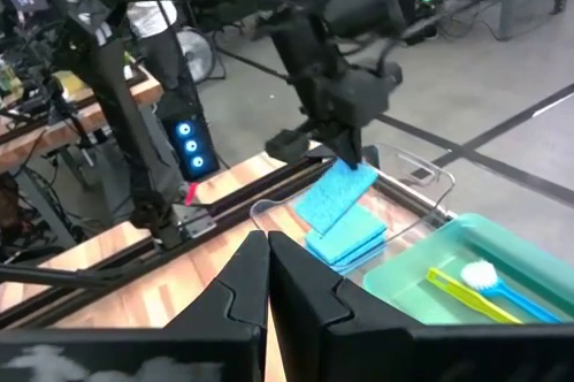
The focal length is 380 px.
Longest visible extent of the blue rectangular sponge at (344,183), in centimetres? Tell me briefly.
11.5 cm or so.
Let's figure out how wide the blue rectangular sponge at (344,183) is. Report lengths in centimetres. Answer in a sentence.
It's about 5.8 cm across.
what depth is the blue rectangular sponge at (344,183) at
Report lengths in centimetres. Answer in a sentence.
It's 51.9 cm away.
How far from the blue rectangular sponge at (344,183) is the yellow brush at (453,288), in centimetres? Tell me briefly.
About 18.9 cm, straight-line.
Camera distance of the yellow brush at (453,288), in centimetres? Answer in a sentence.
Its depth is about 46.8 cm.
